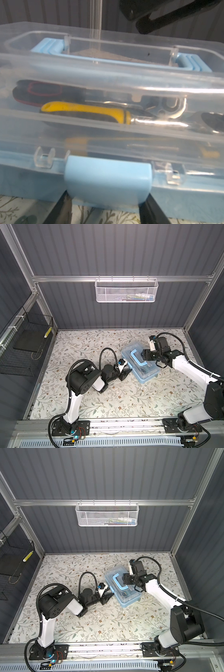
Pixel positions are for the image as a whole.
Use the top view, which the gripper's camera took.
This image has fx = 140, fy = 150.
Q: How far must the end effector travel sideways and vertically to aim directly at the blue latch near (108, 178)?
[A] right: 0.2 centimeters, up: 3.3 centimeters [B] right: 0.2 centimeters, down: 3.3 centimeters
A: [A] right: 0.2 centimeters, up: 3.3 centimeters
